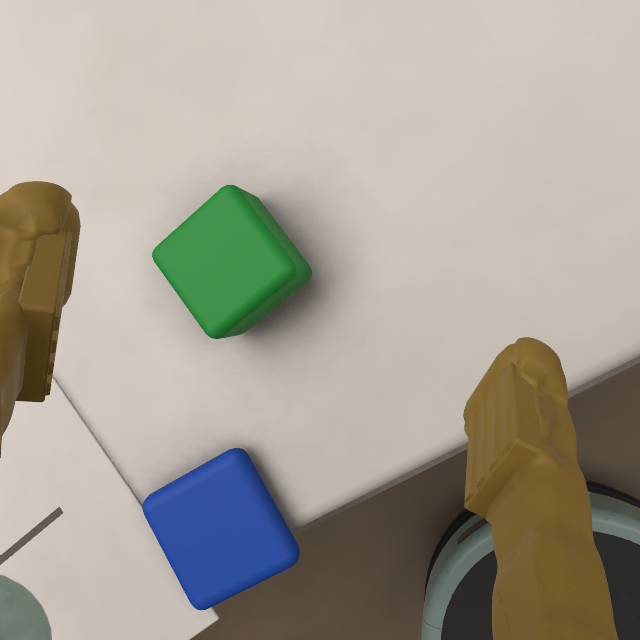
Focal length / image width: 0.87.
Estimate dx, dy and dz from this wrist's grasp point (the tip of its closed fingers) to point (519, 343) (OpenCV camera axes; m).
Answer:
(0.054, 0.007, -0.002)

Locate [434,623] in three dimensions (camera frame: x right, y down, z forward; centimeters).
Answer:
(16.3, 43.3, 79.7)

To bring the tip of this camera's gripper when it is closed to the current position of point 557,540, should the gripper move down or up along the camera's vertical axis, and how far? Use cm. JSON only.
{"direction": "down", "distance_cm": 3.7}

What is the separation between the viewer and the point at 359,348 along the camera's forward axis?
0.844ft

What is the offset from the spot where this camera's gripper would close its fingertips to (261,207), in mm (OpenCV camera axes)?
(-20, -49, 116)

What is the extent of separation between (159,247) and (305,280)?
0.065 meters

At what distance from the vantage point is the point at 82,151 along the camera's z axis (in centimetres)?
28.8

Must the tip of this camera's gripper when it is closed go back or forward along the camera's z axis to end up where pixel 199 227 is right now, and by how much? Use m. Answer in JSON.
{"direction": "forward", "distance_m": 0.101}

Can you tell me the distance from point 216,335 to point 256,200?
6.4 centimetres

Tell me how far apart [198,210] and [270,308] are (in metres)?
0.054

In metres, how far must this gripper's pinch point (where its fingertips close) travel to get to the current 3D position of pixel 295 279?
0.102

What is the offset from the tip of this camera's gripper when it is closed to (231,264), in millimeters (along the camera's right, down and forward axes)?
(-31, -22, 98)

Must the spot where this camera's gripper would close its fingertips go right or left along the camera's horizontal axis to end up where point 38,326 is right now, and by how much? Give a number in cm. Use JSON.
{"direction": "left", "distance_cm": 4.0}

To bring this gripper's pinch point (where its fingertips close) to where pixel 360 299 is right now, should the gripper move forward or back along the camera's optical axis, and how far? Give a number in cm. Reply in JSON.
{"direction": "forward", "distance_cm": 12.1}

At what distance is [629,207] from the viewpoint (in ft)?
0.747

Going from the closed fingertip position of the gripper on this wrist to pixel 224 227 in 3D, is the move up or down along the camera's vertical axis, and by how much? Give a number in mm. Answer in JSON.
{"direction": "up", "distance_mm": 37}

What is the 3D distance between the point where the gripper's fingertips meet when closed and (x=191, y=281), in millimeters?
114

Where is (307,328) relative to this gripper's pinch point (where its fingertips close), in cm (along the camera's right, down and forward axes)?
(0.1, 0.5, 12.7)

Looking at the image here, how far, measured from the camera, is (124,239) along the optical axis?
0.285 meters

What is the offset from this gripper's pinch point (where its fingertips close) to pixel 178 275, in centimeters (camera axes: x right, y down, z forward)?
(-5.4, -1.8, 10.4)
